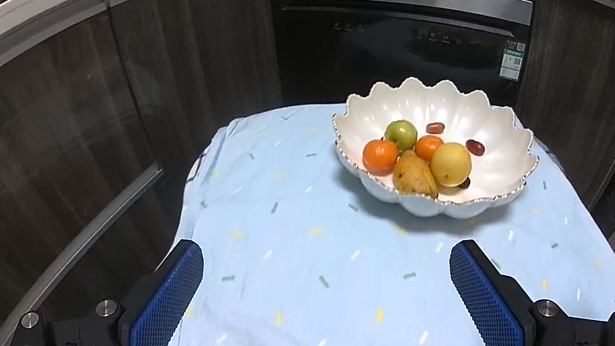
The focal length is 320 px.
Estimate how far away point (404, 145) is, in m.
0.43
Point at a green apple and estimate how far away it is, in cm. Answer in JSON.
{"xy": [400, 134], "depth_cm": 43.0}
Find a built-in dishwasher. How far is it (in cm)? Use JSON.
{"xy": [402, 42], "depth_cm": 62.9}
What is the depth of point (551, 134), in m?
0.58
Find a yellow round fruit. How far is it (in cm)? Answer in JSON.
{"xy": [451, 164], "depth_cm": 35.9}
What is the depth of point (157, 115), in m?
0.54
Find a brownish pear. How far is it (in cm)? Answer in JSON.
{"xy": [413, 176], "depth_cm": 36.9}
